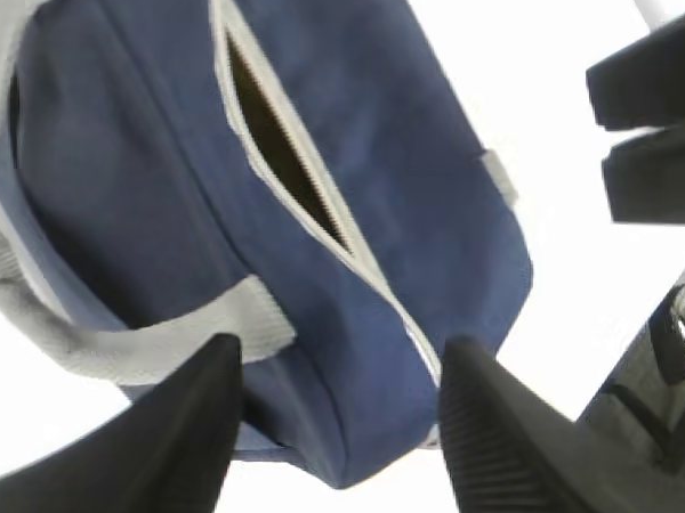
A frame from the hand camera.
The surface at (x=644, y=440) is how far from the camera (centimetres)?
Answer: 140.9 cm
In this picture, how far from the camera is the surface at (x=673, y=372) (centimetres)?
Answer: 108.3 cm
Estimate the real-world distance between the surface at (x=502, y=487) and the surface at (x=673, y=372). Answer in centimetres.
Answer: 117.7 cm
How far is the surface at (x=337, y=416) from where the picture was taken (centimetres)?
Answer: 15.2 cm
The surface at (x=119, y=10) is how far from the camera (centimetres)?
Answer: 13.9 cm
